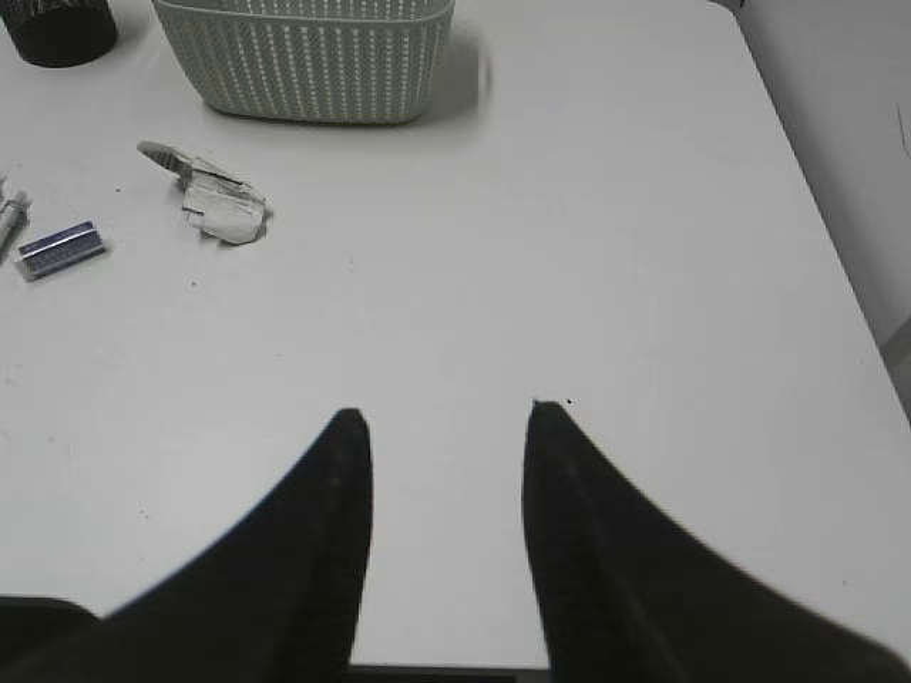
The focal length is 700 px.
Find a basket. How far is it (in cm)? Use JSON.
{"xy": [306, 57], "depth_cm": 45.7}
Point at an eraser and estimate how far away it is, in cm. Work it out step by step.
Position in the image: (57, 249)
Edges: (53, 233), (66, 266)
Apparent span = √((66 − 53)² + (266 − 233)²) = 35 px
Actual span ≈ 2.0 cm
Depth = focal length × actual span / apparent span = 700 × 2.0 / 35 = 40.0 cm
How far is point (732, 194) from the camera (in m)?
0.485
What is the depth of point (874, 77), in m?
0.521
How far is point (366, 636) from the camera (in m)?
0.302
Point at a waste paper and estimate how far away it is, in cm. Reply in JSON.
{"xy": [214, 197], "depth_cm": 45.4}
